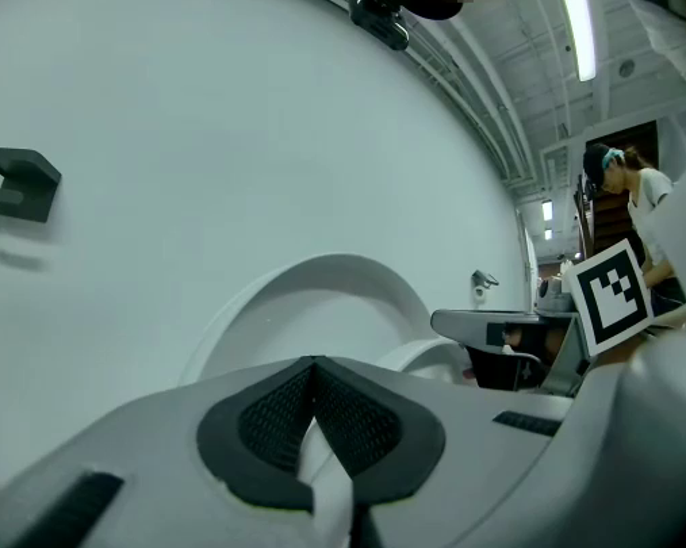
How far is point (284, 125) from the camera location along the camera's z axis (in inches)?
17.01

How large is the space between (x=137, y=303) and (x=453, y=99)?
2.347m

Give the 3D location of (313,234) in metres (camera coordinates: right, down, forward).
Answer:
(-0.067, -0.090, 0.457)

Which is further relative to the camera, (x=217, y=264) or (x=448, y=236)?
(x=448, y=236)

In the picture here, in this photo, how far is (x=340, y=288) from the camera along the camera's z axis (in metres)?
0.222

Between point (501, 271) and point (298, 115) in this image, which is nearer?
point (298, 115)

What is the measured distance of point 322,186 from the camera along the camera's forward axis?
1.594 ft

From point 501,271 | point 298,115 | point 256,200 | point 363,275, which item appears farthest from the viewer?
point 501,271

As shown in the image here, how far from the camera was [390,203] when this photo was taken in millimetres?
648

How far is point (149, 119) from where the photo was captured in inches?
9.25

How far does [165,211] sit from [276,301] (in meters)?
0.300

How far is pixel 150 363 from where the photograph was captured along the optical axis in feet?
0.770

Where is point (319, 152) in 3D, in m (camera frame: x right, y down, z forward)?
(-0.054, -0.326, 0.491)

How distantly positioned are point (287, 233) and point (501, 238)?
199.1 centimetres

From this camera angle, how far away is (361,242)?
21.59 inches

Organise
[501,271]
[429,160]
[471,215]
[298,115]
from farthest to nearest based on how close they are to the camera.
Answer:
1. [501,271]
2. [471,215]
3. [429,160]
4. [298,115]

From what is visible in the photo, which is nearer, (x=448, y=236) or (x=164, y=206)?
(x=164, y=206)

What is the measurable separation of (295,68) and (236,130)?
0.377m

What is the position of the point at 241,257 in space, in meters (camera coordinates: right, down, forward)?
(-0.189, -0.029, 0.351)

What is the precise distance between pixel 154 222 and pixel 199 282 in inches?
5.28

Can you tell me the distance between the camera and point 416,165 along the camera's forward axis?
0.798 meters

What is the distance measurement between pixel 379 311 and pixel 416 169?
0.765 meters

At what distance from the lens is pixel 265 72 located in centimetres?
40.4
